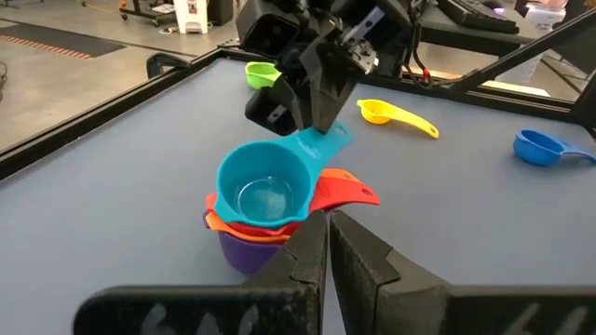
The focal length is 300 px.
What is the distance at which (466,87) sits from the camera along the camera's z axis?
1.859 feet

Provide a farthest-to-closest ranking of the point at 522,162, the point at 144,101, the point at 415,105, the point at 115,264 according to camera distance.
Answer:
the point at 415,105, the point at 144,101, the point at 522,162, the point at 115,264

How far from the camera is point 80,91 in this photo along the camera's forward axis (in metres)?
2.464

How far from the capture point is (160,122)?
425 mm

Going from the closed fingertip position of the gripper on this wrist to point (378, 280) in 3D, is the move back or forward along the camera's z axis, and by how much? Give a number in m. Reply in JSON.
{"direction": "back", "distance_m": 0.050}

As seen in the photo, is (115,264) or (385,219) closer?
(115,264)

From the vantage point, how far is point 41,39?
3.391 m

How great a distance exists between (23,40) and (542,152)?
4701mm

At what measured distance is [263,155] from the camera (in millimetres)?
227

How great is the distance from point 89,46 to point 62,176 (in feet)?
12.911

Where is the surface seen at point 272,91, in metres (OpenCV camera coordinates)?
(-0.028, -0.077, 0.295)

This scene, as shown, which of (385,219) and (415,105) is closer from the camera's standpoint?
(385,219)

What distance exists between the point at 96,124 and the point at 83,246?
21.4 centimetres

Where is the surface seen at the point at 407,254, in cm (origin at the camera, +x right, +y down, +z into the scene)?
(9.8, 7.7, 27.6)

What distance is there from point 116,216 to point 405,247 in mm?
274

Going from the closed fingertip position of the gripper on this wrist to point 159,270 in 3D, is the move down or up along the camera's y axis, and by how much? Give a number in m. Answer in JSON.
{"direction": "down", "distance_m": 0.062}

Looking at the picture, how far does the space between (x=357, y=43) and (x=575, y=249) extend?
295 mm

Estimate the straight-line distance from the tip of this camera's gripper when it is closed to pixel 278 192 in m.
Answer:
0.124

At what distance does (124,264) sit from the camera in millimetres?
244

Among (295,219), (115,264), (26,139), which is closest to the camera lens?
(295,219)

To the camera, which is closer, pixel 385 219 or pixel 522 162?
pixel 385 219

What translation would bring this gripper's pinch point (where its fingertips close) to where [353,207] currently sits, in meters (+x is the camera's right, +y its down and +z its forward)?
(0.046, 0.019, 0.211)

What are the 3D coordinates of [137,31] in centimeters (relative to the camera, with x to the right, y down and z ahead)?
(-214.3, -183.3, 392.4)

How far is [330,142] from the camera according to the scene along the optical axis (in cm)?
24.2

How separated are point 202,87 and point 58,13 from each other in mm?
5430

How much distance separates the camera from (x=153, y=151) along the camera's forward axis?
37.1cm

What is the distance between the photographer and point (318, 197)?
0.228 meters
